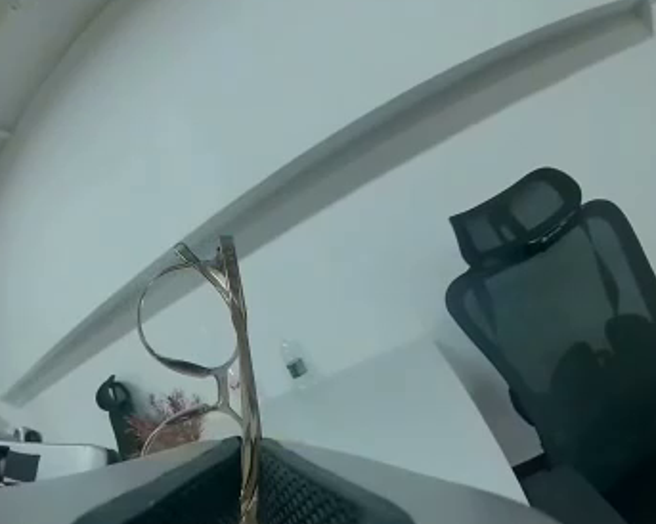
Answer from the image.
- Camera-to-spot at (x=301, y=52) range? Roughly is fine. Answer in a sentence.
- The distance from the camera to the spot at (x=301, y=52) is 92 centimeters.
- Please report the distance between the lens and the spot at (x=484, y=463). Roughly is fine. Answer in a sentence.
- The depth of the spot at (x=484, y=463) is 33 centimeters.
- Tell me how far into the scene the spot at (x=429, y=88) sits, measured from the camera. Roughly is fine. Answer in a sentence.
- The distance from the camera to the spot at (x=429, y=88) is 93 centimeters.
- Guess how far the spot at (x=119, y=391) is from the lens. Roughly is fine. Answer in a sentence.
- The spot at (x=119, y=391) lies at roughly 108 centimeters from the camera.
